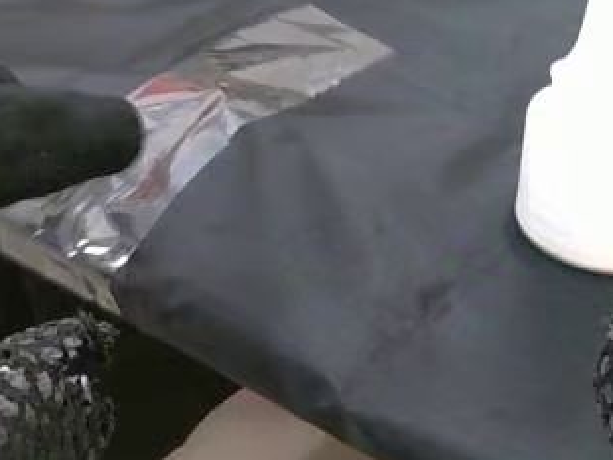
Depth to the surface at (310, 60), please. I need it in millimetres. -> Roughly 374 millimetres.
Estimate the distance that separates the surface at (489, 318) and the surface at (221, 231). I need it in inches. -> Approximately 3.7 inches.
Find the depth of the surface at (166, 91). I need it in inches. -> I'd estimate 14.1 inches.
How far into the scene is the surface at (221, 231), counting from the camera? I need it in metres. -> It's roughly 0.276 metres from the lens.
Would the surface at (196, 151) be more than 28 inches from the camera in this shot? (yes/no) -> no
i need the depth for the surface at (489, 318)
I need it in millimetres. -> I'd say 241 millimetres.
